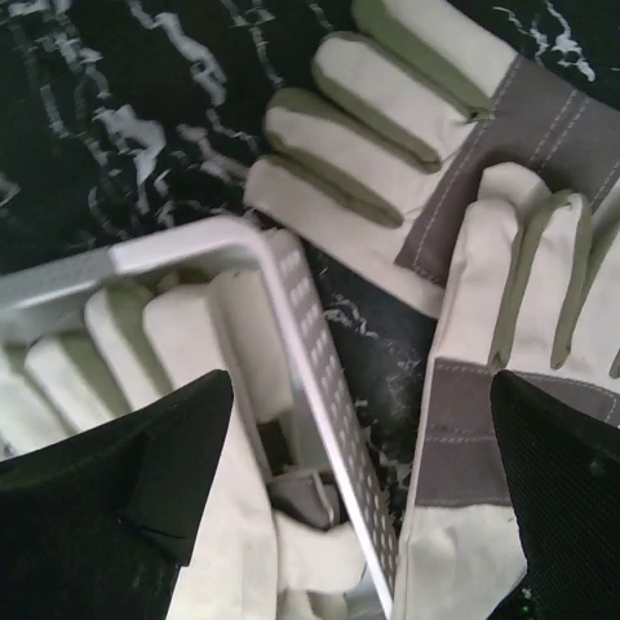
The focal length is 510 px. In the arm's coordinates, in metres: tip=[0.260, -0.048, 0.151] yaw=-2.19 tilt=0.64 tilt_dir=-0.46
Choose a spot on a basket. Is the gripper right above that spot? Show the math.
Basket: at (23, 306)
Going straight down, the gripper lands at: (392, 298)
Error right in the image ~ -0.171 m
Error up in the image ~ 0.002 m
Image right, in the arm's axes = (cos(yaw), sin(yaw)) = (cos(-2.19), sin(-2.19)) = (-0.580, -0.814)
Image up, in the arm's axes = (-sin(yaw), cos(yaw)) = (0.814, -0.580)
Move = error right * image right + error up * image up = -0.171 * (-0.580, -0.814) + 0.002 * (0.814, -0.580) = (0.101, 0.138) m
Goal = tip + move = (0.260, -0.048) + (0.101, 0.138) = (0.361, 0.090) m
Length of the move = sqrt(0.101**2 + 0.138**2) = 0.171 m
Lined up (within 0.02 m)? 0.171 >= 0.02, so no
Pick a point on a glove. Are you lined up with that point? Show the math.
Glove: at (597, 306)
Going straight down, the gripper lands at: (392, 298)
Error right in the image ~ 0.104 m
Error up in the image ~ 0.000 m
Image right, in the arm's axes = (cos(yaw), sin(yaw)) = (cos(-2.19), sin(-2.19)) = (-0.580, -0.814)
Image up, in the arm's axes = (-sin(yaw), cos(yaw)) = (0.814, -0.580)
Move = error right * image right + error up * image up = 0.104 * (-0.580, -0.814) + 0.000 * (0.814, -0.580) = (-0.060, -0.085) m
Goal = tip + move = (0.260, -0.048) + (-0.060, -0.085) = (0.200, -0.133) m
Length of the move = sqrt((-0.060)**2 + (-0.085)**2) = 0.104 m
Lined up (within 0.02 m)? 0.104 >= 0.02, so no
